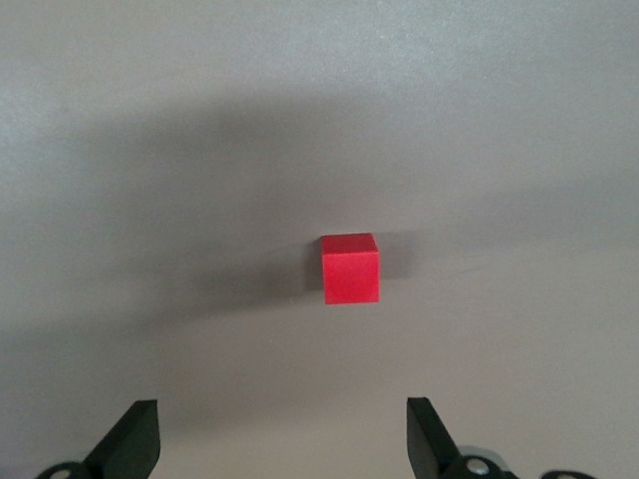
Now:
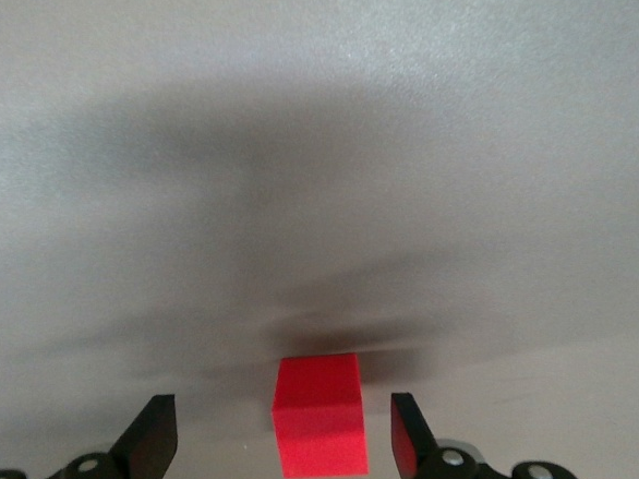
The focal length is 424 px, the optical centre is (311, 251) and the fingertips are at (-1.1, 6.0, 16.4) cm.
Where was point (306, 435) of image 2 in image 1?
[342, 272]
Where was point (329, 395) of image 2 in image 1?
[358, 249]
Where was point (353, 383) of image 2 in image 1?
[373, 245]
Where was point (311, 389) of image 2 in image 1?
[345, 247]
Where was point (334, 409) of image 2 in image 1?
[361, 255]
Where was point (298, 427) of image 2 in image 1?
[337, 266]
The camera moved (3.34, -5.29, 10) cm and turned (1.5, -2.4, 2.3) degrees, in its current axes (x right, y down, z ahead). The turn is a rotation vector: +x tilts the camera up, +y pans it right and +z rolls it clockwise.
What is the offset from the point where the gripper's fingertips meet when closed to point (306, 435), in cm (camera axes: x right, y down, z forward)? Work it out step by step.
In image 1: (342, 272)
Lens distortion: small
With the camera's turn undone = (342, 272) rotated by (-1.5, 2.4, -2.3) degrees = (361, 282)
Shift in y = 282 - 435 = -153 px
Pixels from centre = 282 - 251 = 31 px
Depth = (focal length * move down - pixels from centre * move ahead) / shift = (424 * (-5.29) - 31 * 10) / (-153) = (-2242.96 - 310) / (-153) = -2552.96 / (-153) = 16.7 cm
Right of the camera = (x - centre x) * depth / focal length = (306 - 311) * 16.7 / 424 = -0.2 cm
Down from the camera = (y - centre y) * depth / focal length = (435 - 251) * 16.7 / 424 = 7.2 cm
Offset = (right, down, depth) - fingertips = (-0.2, 7.2, 16.7) - (-1.1, 6.0, 16.4) = (0.9, 1.2, 0.3) cm
Between the fingers? maybe
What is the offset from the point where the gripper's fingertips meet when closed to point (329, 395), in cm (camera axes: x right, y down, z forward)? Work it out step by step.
In image 1: (358, 249)
Lens distortion: small
With the camera's turn undone = (358, 249) rotated by (-1.5, 2.4, -2.3) degrees = (376, 258)
Shift in y = 258 - 395 = -137 px
Pixels from centre = 258 - 251 = 7 px
Depth = (focal length * move down - pixels from centre * move ahead) / shift = (424 * (-5.29) - 7 * 10) / (-137) = (-2242.96 - 70) / (-137) = -2312.96 / (-137) = 16.9 cm
Right of the camera = (x - centre x) * depth / focal length = (329 - 311) * 16.9 / 424 = 0.7 cm
Down from the camera = (y - centre y) * depth / focal length = (395 - 251) * 16.9 / 424 = 5.7 cm
Offset = (right, down, depth) - fingertips = (0.7, 5.7, 16.9) - (-1.1, 6.0, 16.4) = (1.8, -0.3, 0.5) cm
Between the fingers? maybe
